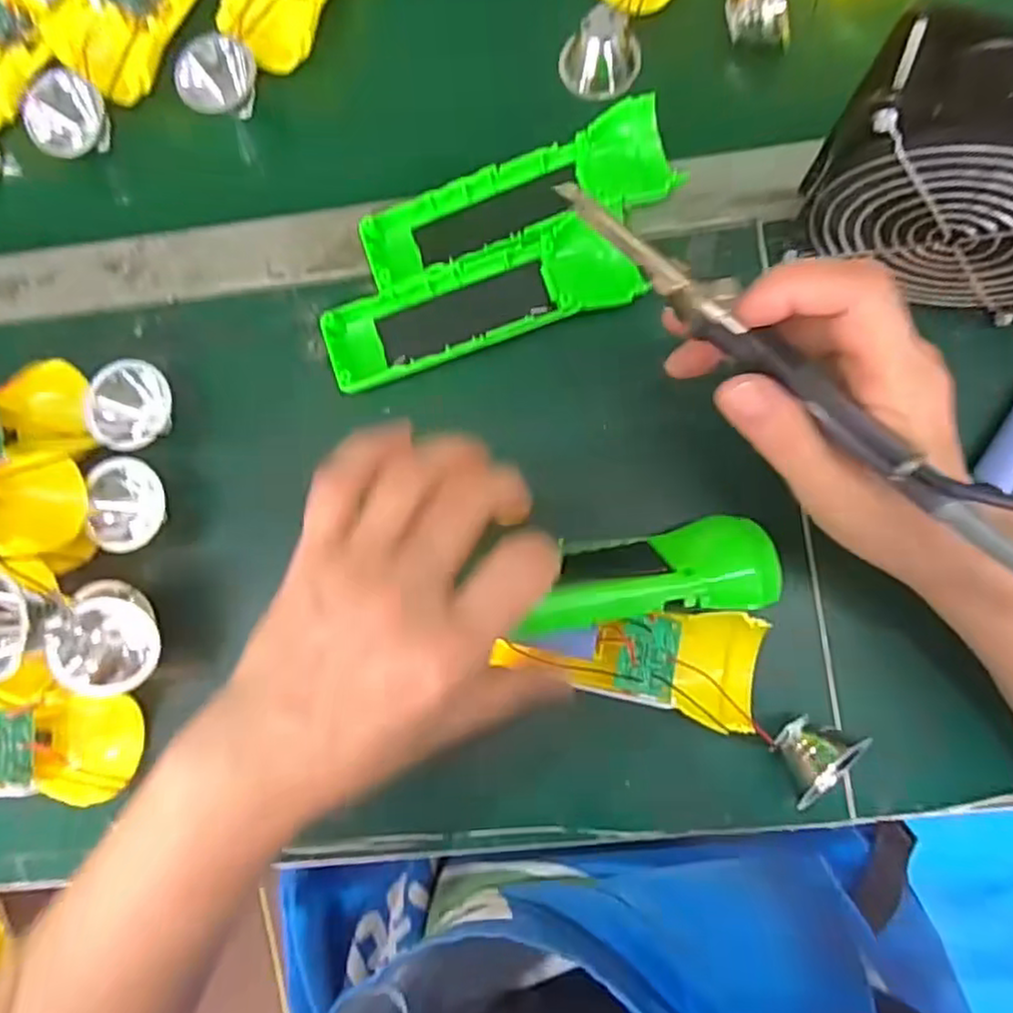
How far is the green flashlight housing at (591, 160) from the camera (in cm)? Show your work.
Edge pixels: (360, 243), (663, 141)
Real size ≈ 16.3 cm
Apparent size = √((663 - 360)² + (243 - 141)²) = 320 px
Focal length ≈ 680 px
Distance = focal length · real size / apparent size = 680 · 16.3 / 320 = 34.6 cm
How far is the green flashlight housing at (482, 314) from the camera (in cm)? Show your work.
Edge pixels: (326, 351), (621, 253)
Real size ≈ 15.8 cm
Apparent size = √((621 - 326)² + (351 - 253)²) = 311 px
Distance = focal length · real size / apparent size = 680 · 15.8 / 311 = 34.5 cm
